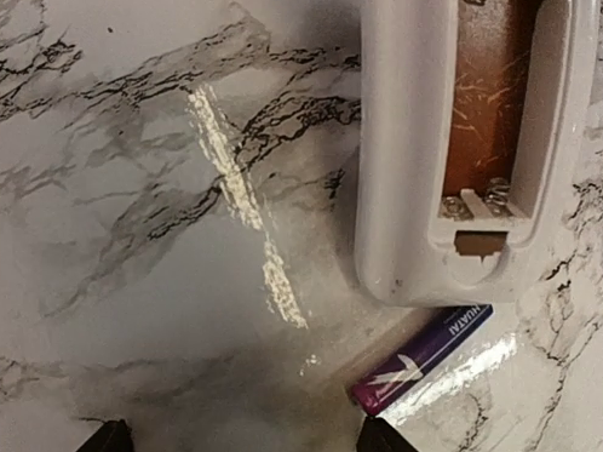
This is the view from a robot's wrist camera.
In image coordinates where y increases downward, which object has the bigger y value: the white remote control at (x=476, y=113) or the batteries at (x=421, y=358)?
the batteries
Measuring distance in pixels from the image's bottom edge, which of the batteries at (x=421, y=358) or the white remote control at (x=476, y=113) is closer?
the batteries
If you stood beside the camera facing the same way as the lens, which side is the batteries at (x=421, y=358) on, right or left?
right
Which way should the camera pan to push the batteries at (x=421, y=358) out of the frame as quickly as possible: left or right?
left
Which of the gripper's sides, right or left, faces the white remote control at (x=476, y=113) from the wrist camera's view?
right
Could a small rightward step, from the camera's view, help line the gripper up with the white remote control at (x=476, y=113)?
yes
